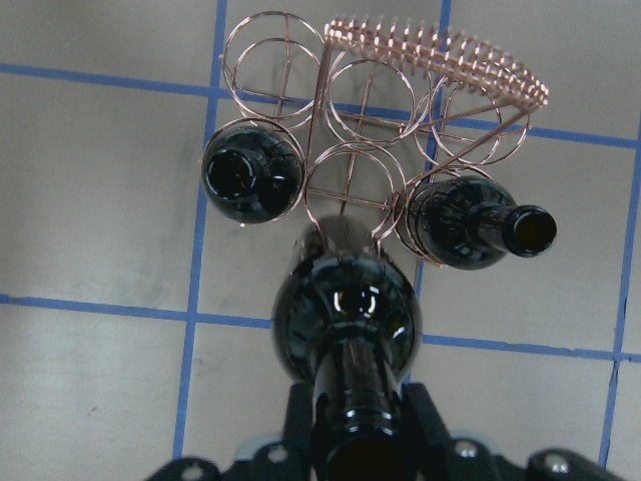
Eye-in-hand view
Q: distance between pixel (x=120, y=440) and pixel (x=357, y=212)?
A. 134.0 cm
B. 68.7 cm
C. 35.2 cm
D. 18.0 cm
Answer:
C.
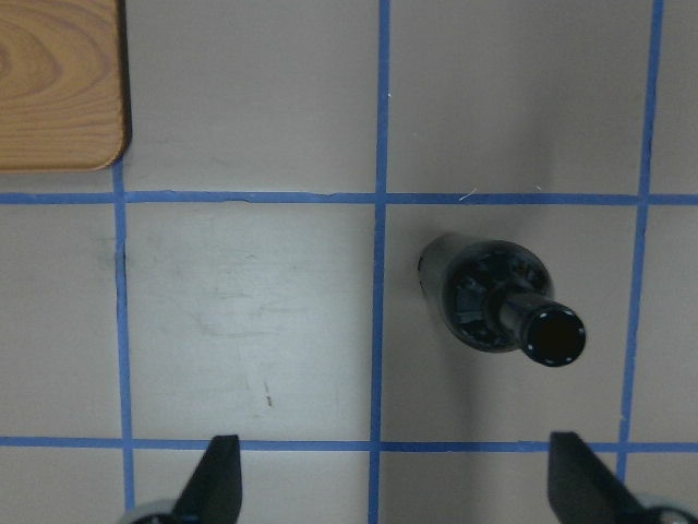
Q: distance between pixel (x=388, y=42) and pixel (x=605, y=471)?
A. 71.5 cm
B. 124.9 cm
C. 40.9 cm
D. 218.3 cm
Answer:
C.
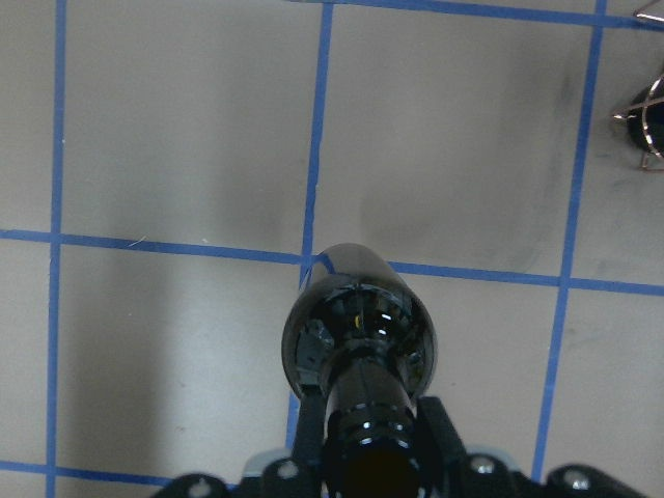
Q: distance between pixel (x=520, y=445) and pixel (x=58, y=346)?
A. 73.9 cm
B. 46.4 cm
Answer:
B.
